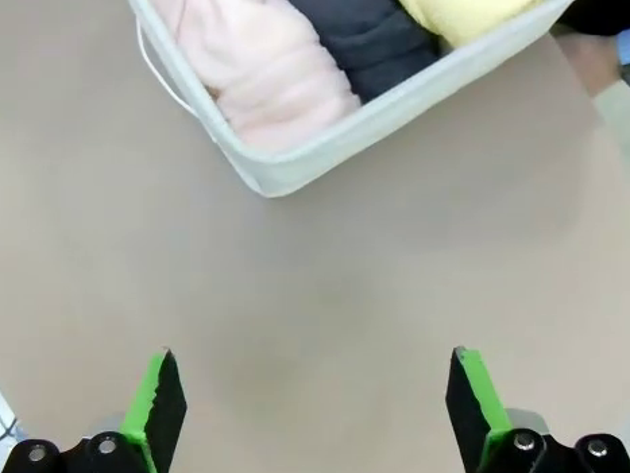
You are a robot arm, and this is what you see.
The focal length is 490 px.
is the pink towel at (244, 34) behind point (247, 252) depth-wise No
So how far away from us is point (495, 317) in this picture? 39.1 cm
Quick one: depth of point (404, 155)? 38.5 cm
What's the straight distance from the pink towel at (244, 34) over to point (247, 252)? 16.5 cm
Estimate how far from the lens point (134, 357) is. 36.5 cm
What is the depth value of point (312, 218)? 37.8 cm
